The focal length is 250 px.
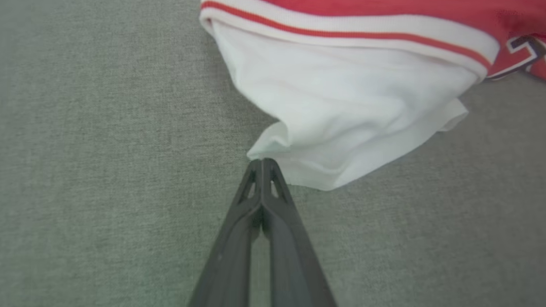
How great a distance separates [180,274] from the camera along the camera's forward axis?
3.93 inches

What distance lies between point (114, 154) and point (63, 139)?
30 millimetres

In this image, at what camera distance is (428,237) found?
0.385 ft

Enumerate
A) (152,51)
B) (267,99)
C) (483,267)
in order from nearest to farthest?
(267,99)
(483,267)
(152,51)

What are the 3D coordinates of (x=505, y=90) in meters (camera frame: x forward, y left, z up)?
(0.156, -0.147, 0.040)

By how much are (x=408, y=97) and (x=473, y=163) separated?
63 mm

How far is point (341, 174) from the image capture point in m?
0.119

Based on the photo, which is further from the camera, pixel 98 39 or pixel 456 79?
pixel 98 39

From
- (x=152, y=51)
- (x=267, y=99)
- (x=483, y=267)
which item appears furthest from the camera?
(x=152, y=51)

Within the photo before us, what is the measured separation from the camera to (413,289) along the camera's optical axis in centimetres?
11.0

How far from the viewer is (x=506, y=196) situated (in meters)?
0.127

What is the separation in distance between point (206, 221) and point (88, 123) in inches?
3.21

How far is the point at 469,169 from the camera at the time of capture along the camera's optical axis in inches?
5.14

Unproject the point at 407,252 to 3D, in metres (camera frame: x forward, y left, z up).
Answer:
(0.115, -0.063, -0.046)

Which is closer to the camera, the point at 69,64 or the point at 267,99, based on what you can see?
the point at 267,99

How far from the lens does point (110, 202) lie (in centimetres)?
10.6

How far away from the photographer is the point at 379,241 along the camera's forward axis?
115mm

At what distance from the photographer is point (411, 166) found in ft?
0.418

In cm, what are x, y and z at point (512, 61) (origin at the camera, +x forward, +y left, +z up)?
(14.7, -14.4, 5.6)

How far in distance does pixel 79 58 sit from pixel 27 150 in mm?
62

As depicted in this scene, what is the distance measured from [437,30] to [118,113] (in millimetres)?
162

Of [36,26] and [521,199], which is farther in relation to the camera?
[36,26]

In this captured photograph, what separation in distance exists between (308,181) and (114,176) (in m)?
0.094
